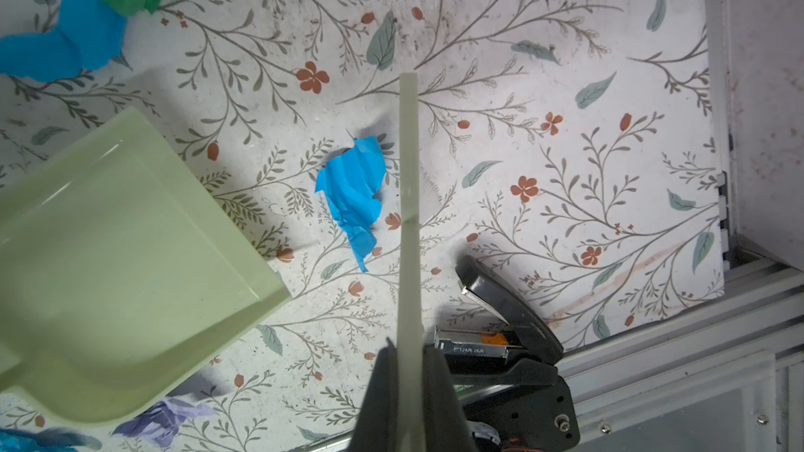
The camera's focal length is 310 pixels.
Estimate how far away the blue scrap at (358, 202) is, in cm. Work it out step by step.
Physical span ≈ 3.8 cm
Endpoints: (326, 198), (382, 206)
Span in pixels = √((382 − 326)² + (206 − 198)²) = 57 px
Depth = focal length × physical span / span in pixels = 310 × 3.8 / 57 = 20.7 cm
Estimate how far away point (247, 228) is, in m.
0.217
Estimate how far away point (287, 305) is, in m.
0.232
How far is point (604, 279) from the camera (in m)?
0.247
